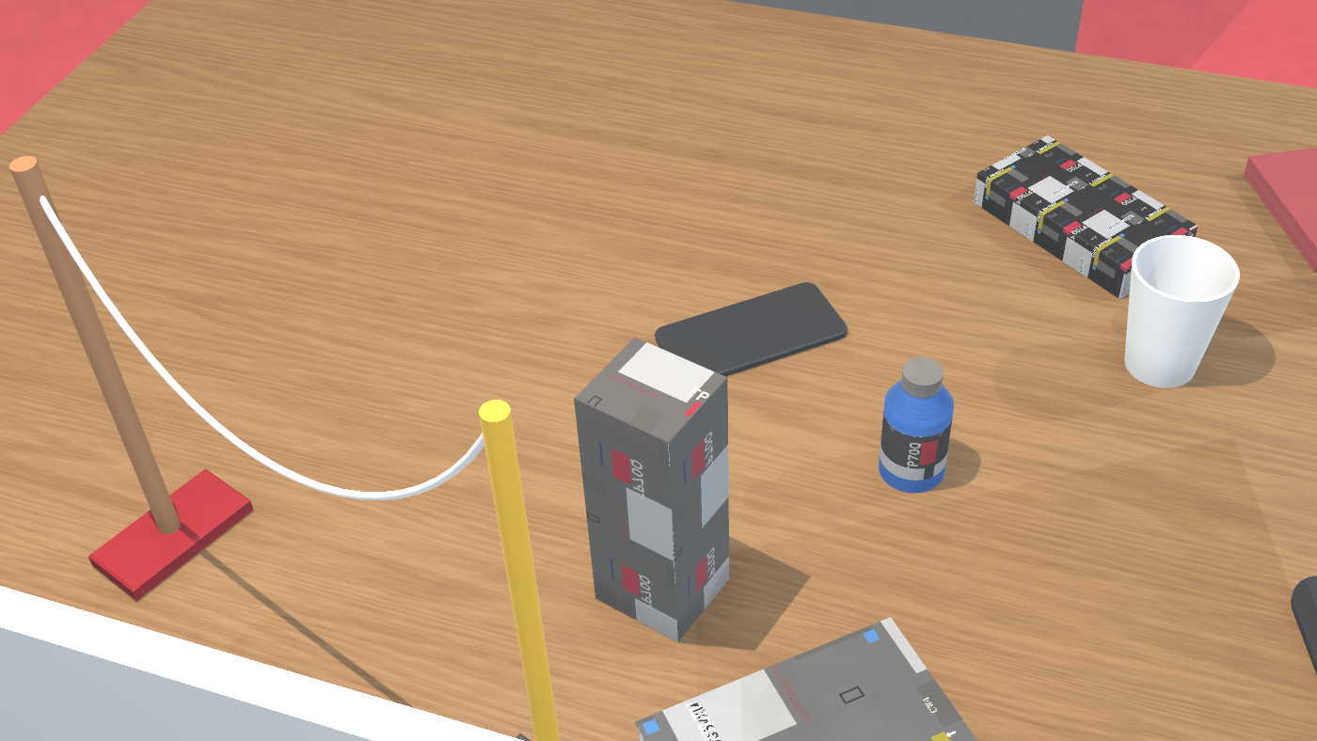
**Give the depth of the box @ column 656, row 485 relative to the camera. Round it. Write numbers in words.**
Ninety-seven centimetres.

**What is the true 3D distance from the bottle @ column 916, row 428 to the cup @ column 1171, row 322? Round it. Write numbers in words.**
Twenty-three centimetres.

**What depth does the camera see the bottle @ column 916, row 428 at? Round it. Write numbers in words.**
One hundred thirteen centimetres.

